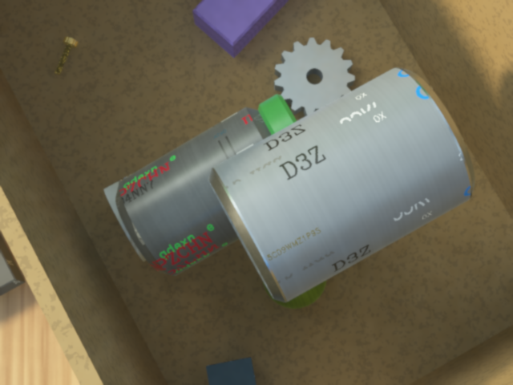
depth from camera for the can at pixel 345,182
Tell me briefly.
Roughly 0.406 m from the viewpoint.
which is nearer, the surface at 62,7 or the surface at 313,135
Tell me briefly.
Pretty sure it's the surface at 313,135.
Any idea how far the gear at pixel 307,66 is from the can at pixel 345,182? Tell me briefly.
About 0.202 m, straight-line.
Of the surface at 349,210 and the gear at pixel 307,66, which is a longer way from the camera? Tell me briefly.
That would be the gear at pixel 307,66.
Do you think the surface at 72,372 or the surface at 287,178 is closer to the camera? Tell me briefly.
The surface at 287,178, by the look of it.
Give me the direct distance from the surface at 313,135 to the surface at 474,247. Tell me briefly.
~0.213 m
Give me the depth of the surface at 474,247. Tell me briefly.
It's 0.586 m away.
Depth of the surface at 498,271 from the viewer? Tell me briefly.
It's about 0.583 m away.
